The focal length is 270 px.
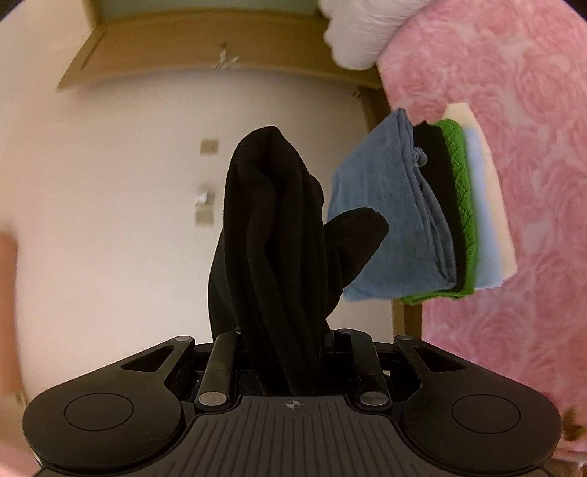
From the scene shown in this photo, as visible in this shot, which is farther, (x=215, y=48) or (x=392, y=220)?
(x=215, y=48)

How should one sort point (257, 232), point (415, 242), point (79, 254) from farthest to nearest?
point (79, 254), point (415, 242), point (257, 232)

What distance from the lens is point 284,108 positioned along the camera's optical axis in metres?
1.469

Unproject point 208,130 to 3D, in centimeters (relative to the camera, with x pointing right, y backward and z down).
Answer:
(-46.7, -135.3, -69.0)

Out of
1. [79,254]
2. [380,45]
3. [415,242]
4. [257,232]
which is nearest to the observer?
[257,232]

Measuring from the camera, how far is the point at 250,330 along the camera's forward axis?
0.084 m

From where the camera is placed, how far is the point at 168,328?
3.931 feet

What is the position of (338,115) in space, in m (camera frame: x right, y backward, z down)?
(0.284, -1.543, -0.882)

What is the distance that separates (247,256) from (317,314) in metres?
0.030

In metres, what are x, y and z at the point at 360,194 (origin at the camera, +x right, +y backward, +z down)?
(0.107, -0.420, -0.098)

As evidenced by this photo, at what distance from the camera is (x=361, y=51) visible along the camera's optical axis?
1.982 ft

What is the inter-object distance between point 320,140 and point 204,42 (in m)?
1.011

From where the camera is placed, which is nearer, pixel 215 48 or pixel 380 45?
pixel 380 45

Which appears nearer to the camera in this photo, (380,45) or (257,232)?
(257,232)

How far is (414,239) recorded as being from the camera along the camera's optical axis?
1.033 ft

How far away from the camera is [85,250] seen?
3.757ft

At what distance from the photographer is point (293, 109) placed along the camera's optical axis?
1.481m

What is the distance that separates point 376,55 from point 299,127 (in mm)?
909

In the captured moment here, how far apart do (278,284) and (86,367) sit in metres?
1.596

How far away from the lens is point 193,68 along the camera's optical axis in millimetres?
1356

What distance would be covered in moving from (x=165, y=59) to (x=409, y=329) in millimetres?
2147

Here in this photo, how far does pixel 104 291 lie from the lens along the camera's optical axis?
45.20 inches

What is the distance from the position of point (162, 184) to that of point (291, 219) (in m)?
1.408
